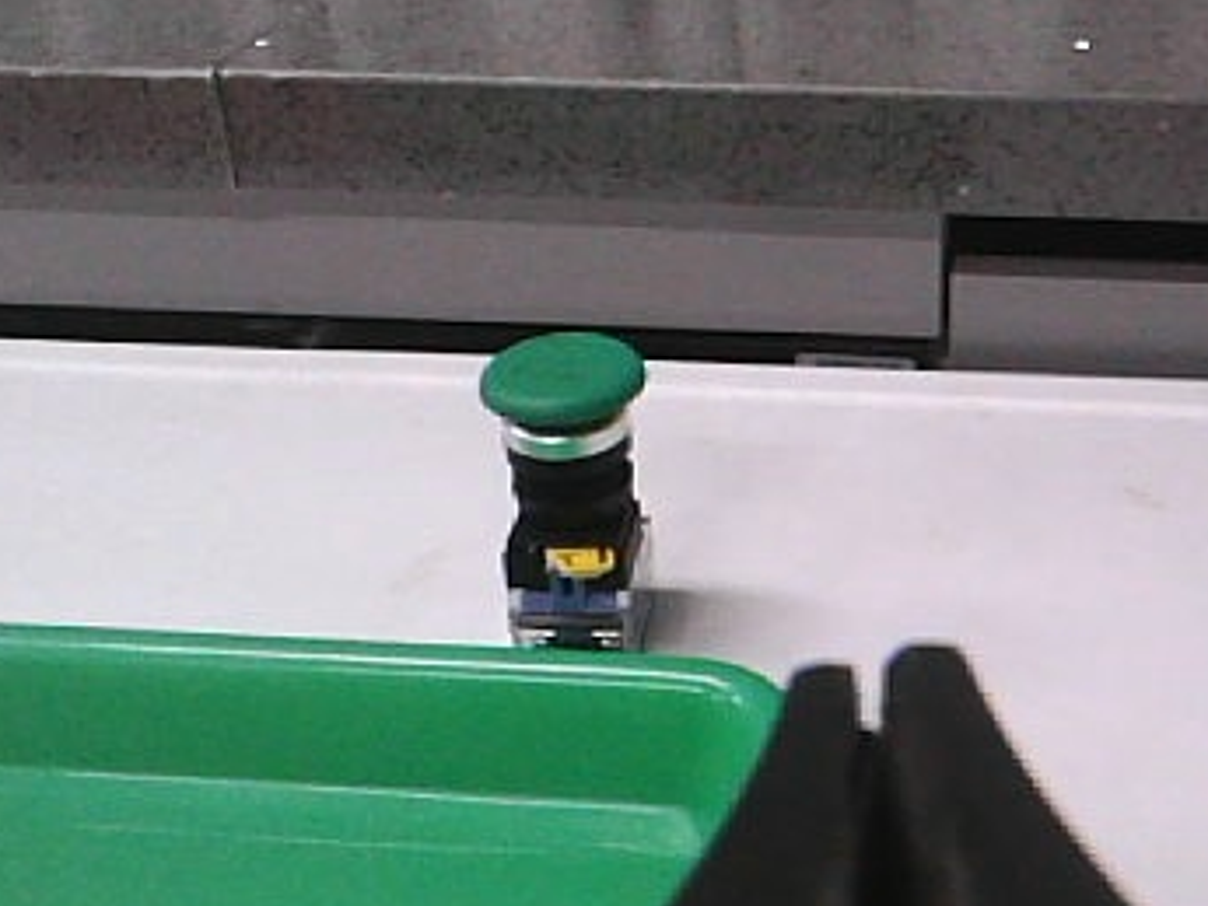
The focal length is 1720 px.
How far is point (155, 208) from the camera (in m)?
0.565
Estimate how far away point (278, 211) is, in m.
0.561
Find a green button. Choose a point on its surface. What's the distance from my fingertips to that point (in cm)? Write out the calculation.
Where the fingertips would meet: at (905, 789), depth ≈ 11.7 cm
Green button: at (547, 383), depth ≈ 39.4 cm
Forward = object depth − fingertip depth = 39.4 − 11.7 = 27.7 cm
Right of the fingertips ≈ -7.4 cm
Down from the fingertips ≈ -1.7 cm
Distance = √(forward² + right² + down²) = √(27.7² + (-7.4)² + (-1.7)²) = 28.7 cm
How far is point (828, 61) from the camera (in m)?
0.535
